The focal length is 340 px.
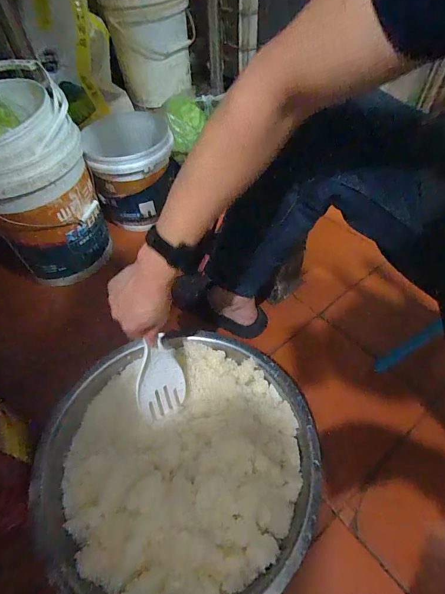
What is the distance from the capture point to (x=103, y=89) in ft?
3.437

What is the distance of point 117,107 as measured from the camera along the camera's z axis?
108.5 centimetres

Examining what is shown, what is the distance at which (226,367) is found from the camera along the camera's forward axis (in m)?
0.673

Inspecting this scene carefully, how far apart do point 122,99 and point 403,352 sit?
3.610ft

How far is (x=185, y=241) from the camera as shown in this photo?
41.9cm

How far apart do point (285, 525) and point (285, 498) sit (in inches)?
1.46

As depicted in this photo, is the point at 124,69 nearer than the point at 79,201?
No

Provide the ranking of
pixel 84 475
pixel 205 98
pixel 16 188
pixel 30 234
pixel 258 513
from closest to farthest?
pixel 258 513, pixel 84 475, pixel 16 188, pixel 30 234, pixel 205 98

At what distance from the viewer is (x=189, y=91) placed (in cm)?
111.9

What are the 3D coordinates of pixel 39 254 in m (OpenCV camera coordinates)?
(-0.465, -0.107, 0.858)

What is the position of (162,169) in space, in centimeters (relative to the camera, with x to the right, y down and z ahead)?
(-17.0, -36.2, 96.7)

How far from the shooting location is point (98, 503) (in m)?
0.538

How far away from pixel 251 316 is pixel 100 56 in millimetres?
923

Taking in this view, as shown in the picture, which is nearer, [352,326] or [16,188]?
[16,188]

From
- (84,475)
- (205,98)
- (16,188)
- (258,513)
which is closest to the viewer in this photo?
(258,513)

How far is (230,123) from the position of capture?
1.162 feet

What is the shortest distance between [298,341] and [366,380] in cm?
17.2

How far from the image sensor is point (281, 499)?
1.730ft

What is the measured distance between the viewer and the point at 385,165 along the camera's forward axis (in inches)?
17.20

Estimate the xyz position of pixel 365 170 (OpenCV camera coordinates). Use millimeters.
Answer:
(189, -167, 451)

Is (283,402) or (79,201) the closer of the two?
(283,402)

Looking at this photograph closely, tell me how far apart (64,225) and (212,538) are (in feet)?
2.417

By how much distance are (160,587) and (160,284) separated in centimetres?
43.1
